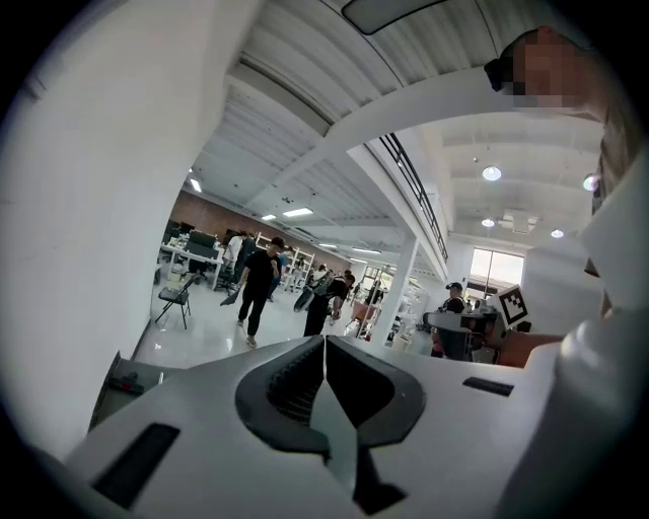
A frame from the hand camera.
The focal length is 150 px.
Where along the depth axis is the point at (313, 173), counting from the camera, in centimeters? 244.2
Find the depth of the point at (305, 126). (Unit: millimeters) 1210
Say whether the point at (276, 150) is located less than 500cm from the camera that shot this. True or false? True.
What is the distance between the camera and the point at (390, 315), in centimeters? 293.0
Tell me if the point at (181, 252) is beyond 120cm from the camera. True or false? True.
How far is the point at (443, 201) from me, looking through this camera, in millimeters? 4931
